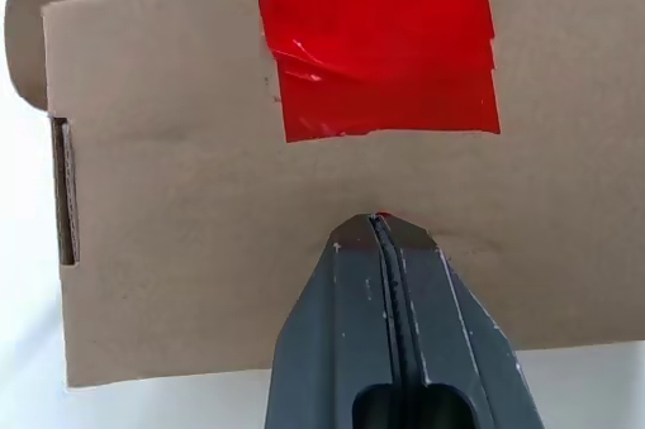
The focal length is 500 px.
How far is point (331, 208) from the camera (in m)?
0.104
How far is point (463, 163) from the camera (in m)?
0.103
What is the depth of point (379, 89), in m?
0.105
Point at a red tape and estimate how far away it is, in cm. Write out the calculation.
Position in the image: (379, 33)
Endpoints: (273, 58), (492, 22)
Size in pixels = √((492 − 273)² + (58 − 22)²) = 222 px
Real size ≈ 4.7 cm
Depth = focal length × real size / size in pixels = 500 × 4.7 / 222 = 10.6 cm
